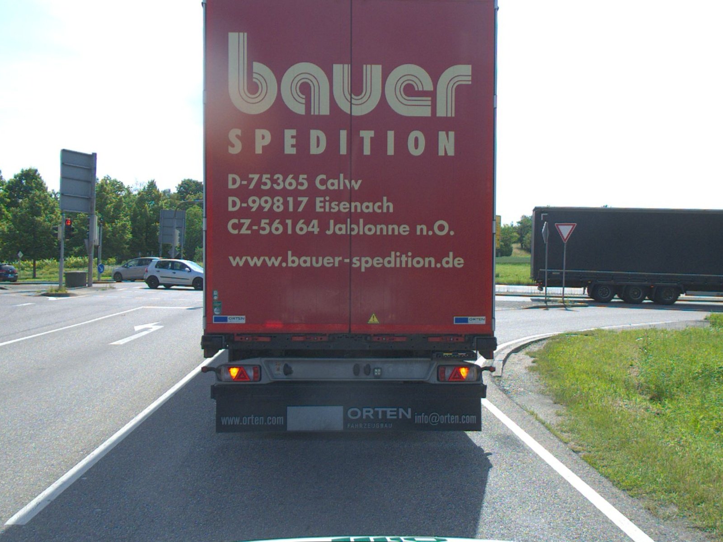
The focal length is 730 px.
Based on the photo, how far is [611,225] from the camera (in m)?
32.1

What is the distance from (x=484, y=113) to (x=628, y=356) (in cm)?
961

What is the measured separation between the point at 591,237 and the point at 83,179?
2409 cm

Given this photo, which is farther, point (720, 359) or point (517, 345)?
point (517, 345)

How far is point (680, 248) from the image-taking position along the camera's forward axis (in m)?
31.5

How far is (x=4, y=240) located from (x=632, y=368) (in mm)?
70014

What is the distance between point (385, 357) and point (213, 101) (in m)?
3.66

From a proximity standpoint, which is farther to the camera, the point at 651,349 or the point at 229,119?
the point at 651,349

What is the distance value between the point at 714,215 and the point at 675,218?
60.8 inches

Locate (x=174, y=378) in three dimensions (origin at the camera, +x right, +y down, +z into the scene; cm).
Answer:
(-246, 134, 955)

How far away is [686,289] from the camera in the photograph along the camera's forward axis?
31.7 m

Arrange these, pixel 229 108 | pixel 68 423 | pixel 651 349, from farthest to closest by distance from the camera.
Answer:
pixel 651 349, pixel 68 423, pixel 229 108

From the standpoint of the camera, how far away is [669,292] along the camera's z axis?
31.8 m

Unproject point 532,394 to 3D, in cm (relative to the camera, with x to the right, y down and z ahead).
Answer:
(220, 151, 939)

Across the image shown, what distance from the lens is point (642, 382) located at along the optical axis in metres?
12.3

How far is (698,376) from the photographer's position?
12.0 meters

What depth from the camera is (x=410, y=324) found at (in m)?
6.30

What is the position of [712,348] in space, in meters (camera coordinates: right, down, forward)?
(6.59, 1.40, 13.80)

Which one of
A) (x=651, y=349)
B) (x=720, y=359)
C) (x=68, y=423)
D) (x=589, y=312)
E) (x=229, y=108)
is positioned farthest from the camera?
(x=589, y=312)

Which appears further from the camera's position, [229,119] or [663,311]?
[663,311]

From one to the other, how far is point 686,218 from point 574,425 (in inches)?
1071

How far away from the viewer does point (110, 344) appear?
43.8 feet

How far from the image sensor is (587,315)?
2502 cm
